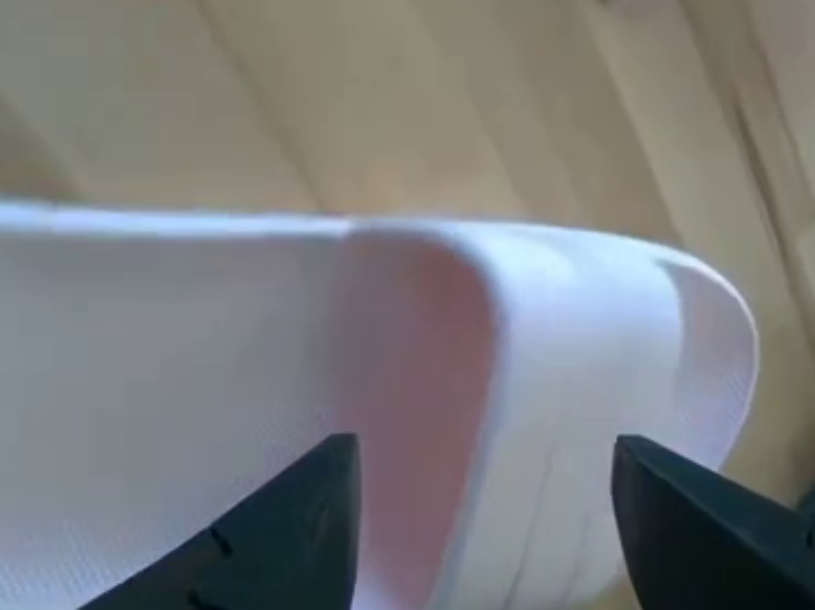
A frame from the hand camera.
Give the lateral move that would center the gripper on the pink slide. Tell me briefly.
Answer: Looks like 9.6 cm left.
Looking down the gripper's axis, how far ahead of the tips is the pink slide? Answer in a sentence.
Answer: The pink slide is 4.5 cm ahead.
